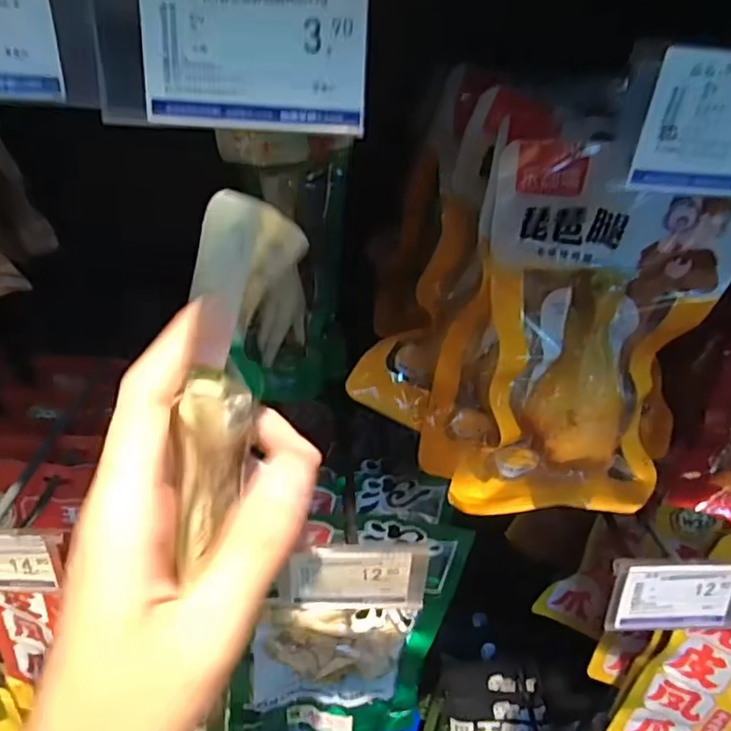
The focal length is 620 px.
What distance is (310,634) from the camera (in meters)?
0.45

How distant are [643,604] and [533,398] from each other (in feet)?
0.45

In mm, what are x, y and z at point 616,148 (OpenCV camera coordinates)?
(84, -71, 217)

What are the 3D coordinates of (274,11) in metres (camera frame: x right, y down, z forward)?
(-0.026, -0.102, 0.194)

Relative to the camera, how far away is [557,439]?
12.12 inches

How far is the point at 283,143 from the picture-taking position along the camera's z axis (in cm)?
37.2

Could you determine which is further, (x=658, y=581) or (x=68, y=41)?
(x=658, y=581)

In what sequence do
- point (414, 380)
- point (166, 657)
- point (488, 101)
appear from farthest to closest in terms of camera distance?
point (414, 380)
point (488, 101)
point (166, 657)

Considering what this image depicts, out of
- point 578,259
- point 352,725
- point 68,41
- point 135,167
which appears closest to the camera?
point 68,41

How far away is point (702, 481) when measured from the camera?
1.196ft

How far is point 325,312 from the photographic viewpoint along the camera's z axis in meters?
0.44

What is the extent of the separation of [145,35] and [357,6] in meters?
0.06

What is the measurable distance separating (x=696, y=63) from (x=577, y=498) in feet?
0.76

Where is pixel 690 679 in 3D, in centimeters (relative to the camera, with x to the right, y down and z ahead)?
(25.9, 25.0, 46.2)

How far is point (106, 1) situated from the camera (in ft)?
0.63

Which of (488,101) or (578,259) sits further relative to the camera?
(488,101)

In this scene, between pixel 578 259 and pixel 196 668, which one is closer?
pixel 196 668

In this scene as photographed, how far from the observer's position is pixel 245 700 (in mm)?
472

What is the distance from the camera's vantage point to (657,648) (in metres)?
0.48

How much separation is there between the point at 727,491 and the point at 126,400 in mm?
333

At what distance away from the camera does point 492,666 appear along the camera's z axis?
0.67 meters

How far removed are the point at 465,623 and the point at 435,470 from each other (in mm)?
442

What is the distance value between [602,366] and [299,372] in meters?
0.23
